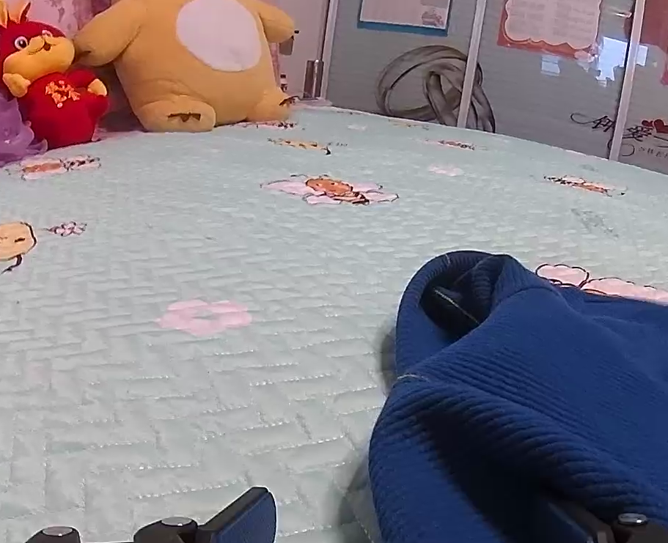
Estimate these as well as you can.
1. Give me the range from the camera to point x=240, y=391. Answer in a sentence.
Its depth is about 9 in.
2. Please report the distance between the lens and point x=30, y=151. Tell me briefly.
Roughly 30 in.
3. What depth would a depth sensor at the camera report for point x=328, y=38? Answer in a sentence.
Its depth is about 96 in.
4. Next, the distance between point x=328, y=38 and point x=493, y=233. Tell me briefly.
~87 in
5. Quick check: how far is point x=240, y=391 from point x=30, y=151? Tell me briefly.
Straight line: 29 in.
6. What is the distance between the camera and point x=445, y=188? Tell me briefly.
About 27 in from the camera.
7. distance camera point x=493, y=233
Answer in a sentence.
The camera is 20 in from point x=493, y=233.
